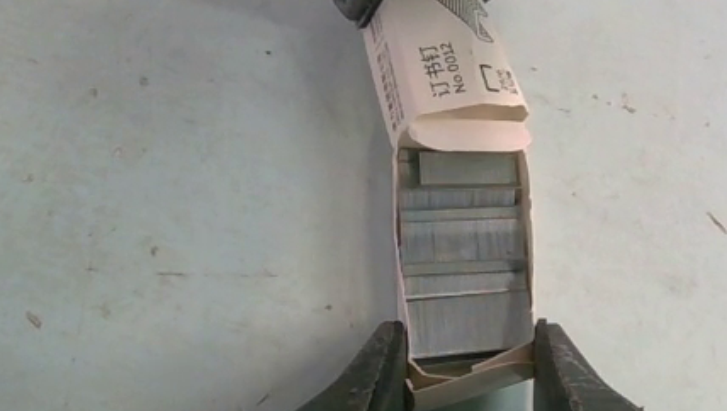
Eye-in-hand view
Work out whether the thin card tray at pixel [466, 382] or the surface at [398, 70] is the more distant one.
the surface at [398, 70]

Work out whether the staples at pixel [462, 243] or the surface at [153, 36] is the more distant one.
the surface at [153, 36]

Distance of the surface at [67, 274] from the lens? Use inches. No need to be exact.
around 6 in

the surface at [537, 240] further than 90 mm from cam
yep

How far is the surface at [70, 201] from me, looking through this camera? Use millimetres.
around 164 mm

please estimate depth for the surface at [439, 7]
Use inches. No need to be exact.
around 7 in

